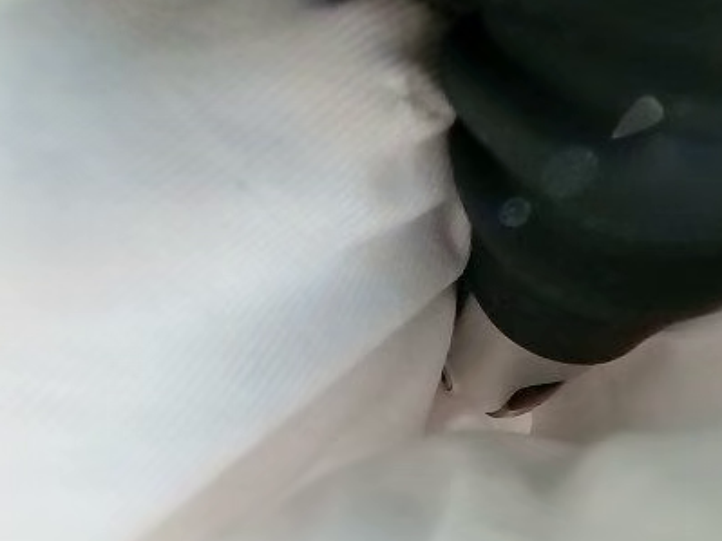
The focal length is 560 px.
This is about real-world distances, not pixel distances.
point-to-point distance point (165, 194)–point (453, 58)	42 millimetres
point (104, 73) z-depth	78 millimetres
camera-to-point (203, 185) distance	79 millimetres
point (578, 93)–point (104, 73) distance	60 millimetres
